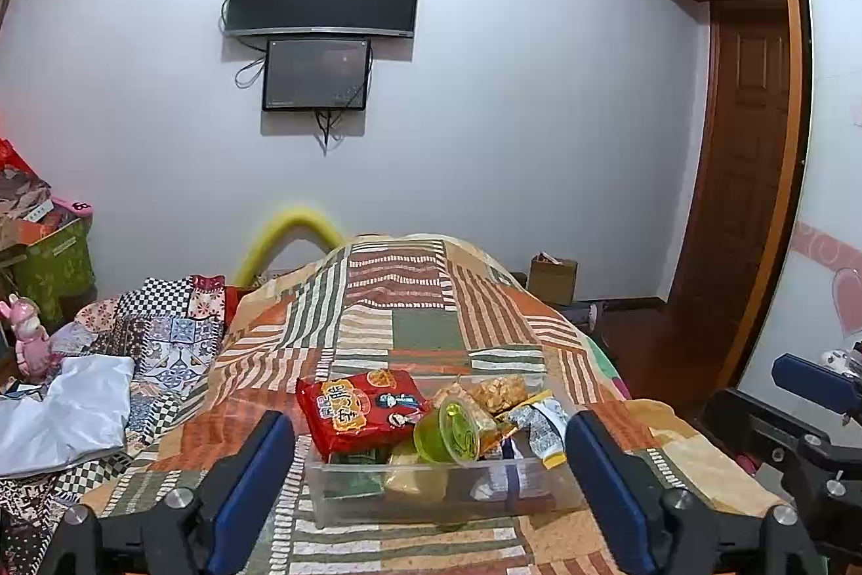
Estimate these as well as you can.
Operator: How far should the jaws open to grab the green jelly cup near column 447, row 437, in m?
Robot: Approximately 0.050m.
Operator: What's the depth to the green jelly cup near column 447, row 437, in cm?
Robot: It's 30.6cm away.
